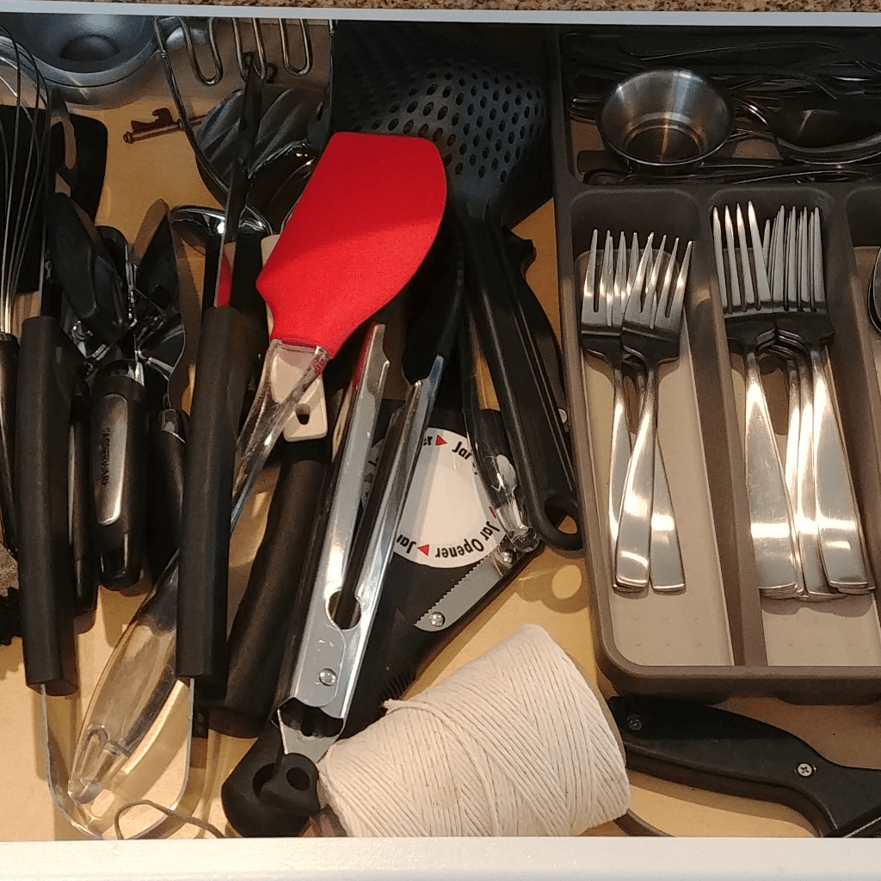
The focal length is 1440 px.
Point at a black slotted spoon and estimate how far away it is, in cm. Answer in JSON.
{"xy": [482, 197], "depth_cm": 76.3}
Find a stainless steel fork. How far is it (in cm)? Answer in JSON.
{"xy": [758, 419], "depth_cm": 72.5}
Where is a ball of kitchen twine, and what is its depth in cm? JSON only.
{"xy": [485, 754], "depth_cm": 60.7}
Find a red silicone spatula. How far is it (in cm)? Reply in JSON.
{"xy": [338, 269], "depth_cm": 71.7}
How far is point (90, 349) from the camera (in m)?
0.723
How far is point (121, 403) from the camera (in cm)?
68.5
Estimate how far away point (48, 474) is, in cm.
63.8
